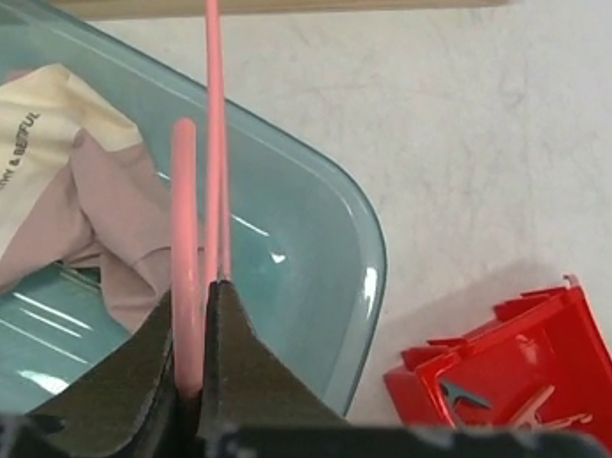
What depth does the camera see the spot at (549, 80) at? 24.8 in.
What depth does the camera see the spot at (274, 418) at? 3.1 in.
What depth does the camera see the spot at (477, 342) at? 18.3 in.
What depth does the camera see the spot at (505, 298) at? 22.5 in.
What depth does the camera see the spot at (334, 180) at? 17.8 in.
What depth does the camera see the spot at (120, 203) at? 16.5 in.
What's the distance from my viewpoint to the spot at (514, 414)? 21.5 in.
how far the spot at (549, 80) from the spot at (120, 203) 16.0 in.
